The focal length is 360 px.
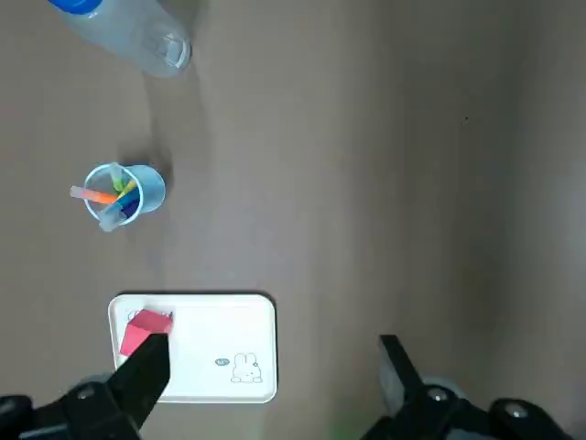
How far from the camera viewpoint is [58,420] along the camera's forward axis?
0.090m

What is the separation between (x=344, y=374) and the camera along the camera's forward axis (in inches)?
26.36

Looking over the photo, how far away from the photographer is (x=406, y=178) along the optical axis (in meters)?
0.596

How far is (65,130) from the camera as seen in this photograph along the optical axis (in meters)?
0.597

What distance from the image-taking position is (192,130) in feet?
1.940

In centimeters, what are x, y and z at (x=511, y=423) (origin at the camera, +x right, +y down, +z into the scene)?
(5.2, 4.8, 8.5)

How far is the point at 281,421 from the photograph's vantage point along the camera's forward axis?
69.4cm

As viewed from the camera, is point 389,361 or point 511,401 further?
point 389,361

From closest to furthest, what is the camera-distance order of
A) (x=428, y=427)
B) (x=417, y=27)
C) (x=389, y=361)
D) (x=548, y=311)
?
(x=428, y=427)
(x=389, y=361)
(x=417, y=27)
(x=548, y=311)

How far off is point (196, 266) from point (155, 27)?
1.233ft

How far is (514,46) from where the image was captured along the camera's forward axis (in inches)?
21.72

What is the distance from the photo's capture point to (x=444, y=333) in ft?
2.122

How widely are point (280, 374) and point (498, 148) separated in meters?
0.555

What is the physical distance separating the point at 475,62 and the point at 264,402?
27.77 inches

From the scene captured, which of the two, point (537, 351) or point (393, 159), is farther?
point (537, 351)

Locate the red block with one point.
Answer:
(146, 328)

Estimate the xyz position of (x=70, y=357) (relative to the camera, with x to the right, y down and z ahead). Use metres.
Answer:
(-0.434, 0.256, 0.680)

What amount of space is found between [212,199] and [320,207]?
0.186m
